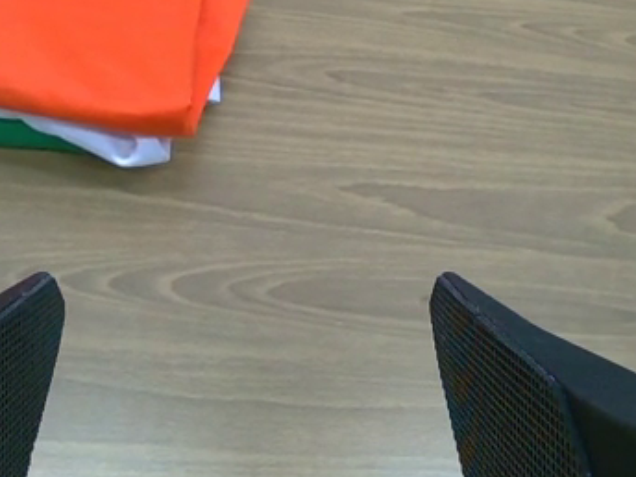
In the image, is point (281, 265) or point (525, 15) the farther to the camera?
point (525, 15)

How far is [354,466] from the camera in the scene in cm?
39.8

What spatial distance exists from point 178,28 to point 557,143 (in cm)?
28.6

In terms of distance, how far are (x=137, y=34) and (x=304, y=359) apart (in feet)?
0.677

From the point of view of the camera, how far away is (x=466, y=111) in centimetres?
52.4

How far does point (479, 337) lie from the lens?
0.389ft

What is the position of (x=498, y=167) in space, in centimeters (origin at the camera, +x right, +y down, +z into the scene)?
(12.4, -5.0, 50.8)

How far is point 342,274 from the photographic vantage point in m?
0.447

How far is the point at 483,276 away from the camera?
0.468 m

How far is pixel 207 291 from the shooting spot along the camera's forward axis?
422 mm

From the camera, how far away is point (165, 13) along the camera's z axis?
1.337ft

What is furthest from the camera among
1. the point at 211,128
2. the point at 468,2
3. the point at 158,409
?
the point at 468,2

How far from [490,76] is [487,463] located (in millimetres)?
467

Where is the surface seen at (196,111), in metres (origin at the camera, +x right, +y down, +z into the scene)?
(-0.072, -0.075, 0.425)

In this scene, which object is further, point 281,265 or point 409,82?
point 409,82

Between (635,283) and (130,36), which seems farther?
(635,283)

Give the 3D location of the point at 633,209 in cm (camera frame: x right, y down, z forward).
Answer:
(22.0, -2.1, 51.8)

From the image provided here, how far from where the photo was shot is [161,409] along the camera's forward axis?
0.388 m

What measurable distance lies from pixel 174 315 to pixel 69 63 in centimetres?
15.1

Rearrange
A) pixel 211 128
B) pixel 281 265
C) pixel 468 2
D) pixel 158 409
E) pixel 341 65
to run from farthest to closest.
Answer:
pixel 468 2 → pixel 341 65 → pixel 211 128 → pixel 281 265 → pixel 158 409

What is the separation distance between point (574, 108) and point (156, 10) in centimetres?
32.0

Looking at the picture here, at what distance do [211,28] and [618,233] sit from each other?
1.003 feet

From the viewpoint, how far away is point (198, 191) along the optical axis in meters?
0.449
